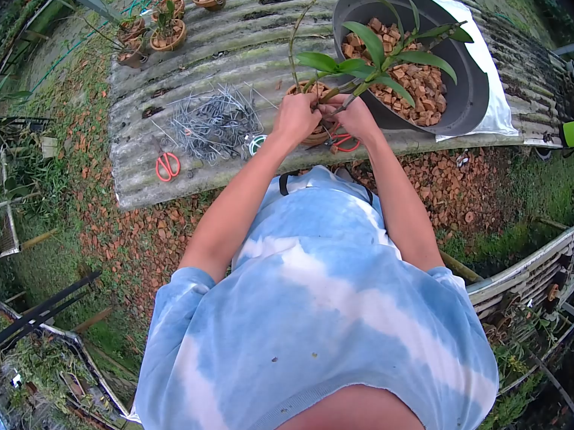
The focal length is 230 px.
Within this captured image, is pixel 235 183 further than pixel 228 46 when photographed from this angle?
No

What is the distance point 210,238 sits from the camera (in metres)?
0.34

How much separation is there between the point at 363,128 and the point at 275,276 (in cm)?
33.3

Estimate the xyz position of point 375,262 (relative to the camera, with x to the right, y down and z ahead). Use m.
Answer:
(0.114, 0.060, 0.279)

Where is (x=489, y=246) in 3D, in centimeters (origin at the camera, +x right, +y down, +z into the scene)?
(157.1, 23.8, 126.1)

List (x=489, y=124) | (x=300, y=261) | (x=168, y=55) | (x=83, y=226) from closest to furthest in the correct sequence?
(x=300, y=261) → (x=489, y=124) → (x=168, y=55) → (x=83, y=226)

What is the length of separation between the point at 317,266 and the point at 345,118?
1.009 ft

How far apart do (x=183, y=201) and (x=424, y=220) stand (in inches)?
52.50

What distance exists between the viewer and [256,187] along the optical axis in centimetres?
38.1

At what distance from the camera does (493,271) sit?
124.7cm

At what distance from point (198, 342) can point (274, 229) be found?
0.21 meters

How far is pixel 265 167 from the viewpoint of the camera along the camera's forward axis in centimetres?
37.9

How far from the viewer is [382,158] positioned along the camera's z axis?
39.8 centimetres

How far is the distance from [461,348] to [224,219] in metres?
0.36

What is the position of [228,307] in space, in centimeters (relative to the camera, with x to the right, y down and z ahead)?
(-5.9, 9.5, 21.9)

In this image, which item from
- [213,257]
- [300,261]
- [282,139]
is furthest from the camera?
[282,139]

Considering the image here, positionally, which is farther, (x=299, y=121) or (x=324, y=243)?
(x=299, y=121)

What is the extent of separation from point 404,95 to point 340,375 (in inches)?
13.47

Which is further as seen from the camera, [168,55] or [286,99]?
[168,55]

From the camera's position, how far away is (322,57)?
273 mm

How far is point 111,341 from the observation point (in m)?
1.49

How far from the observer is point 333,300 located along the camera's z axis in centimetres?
21.6

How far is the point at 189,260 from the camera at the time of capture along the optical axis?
333 millimetres
